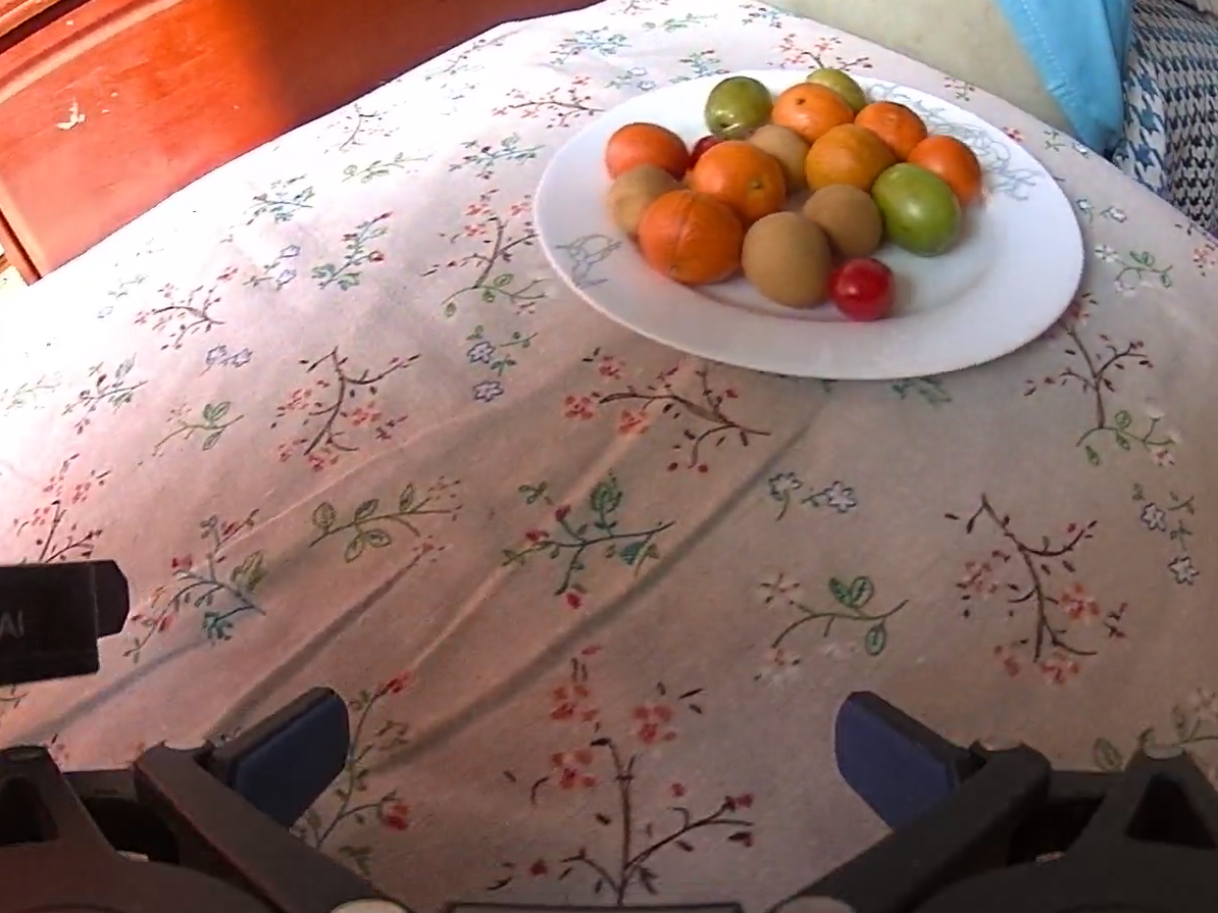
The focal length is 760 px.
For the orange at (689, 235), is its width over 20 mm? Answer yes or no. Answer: yes
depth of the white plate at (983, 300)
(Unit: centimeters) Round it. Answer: 21 cm
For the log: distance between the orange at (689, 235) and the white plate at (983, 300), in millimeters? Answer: 98 mm
